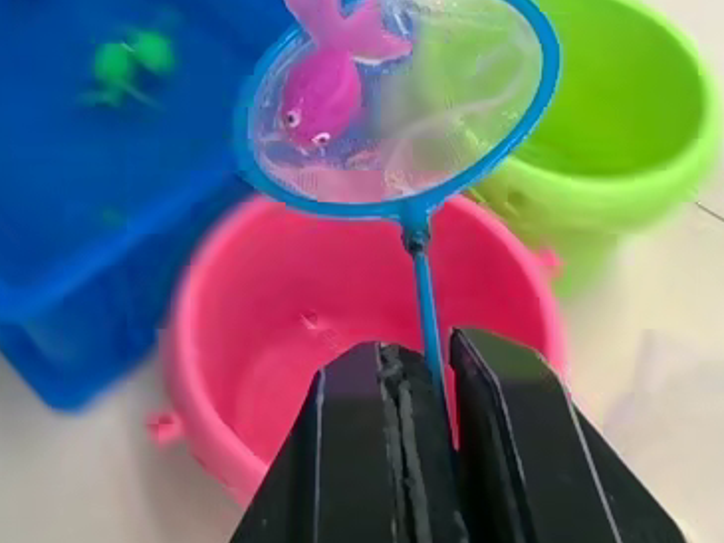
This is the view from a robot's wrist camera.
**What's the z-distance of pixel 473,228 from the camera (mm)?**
That's 245 millimetres.

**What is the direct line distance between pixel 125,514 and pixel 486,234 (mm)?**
I'd say 157 millimetres.

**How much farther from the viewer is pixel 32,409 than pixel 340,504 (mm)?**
by 226 millimetres

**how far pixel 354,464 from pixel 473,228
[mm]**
About 186 millimetres.

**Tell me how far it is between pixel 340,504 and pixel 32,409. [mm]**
Straight line: 258 millimetres.

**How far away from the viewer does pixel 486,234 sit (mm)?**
Close to 243 millimetres.

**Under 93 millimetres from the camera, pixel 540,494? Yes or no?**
yes

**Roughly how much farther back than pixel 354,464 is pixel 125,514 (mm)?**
Approximately 205 millimetres.

